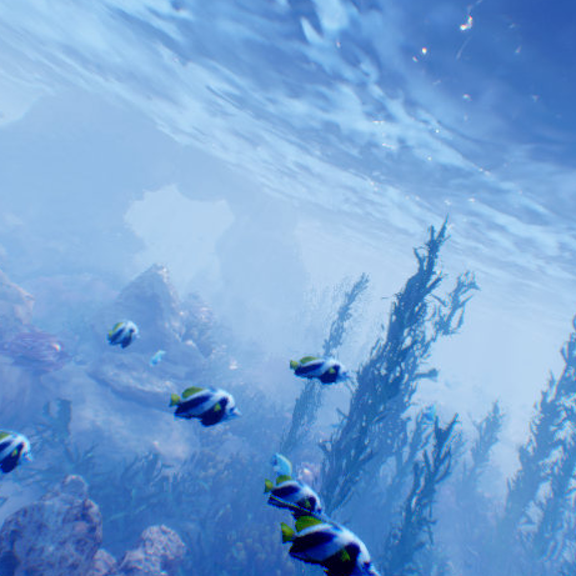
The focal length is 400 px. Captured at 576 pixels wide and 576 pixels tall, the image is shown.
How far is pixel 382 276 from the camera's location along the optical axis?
70.7 metres

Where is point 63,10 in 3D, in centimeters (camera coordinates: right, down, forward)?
(-898, -1118, 1623)

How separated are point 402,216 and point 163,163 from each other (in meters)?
18.4

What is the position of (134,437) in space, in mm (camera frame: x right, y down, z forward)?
(-4248, 4164, 11664)

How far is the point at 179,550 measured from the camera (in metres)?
8.01

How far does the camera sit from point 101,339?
603 inches

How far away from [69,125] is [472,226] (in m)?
26.3

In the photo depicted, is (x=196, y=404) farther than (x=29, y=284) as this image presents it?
No

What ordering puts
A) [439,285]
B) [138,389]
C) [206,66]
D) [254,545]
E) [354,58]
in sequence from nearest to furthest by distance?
[254,545]
[354,58]
[138,389]
[206,66]
[439,285]

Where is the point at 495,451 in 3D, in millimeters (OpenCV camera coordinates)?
(17538, 13711, 33157)

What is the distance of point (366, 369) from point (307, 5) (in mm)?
9008

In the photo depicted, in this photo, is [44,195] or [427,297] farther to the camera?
[427,297]

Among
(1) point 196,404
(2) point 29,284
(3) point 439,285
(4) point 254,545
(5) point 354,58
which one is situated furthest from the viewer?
(3) point 439,285

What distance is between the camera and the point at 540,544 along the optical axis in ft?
32.3

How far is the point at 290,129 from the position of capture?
18364 millimetres

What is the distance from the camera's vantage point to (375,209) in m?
26.2

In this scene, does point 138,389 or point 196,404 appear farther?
point 138,389

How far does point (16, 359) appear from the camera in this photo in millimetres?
11225

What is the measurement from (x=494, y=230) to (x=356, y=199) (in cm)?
883

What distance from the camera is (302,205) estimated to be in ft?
117

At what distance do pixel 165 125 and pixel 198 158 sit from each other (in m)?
3.80

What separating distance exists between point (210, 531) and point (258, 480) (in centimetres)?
259

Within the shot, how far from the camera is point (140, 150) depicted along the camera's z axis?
30.0 meters
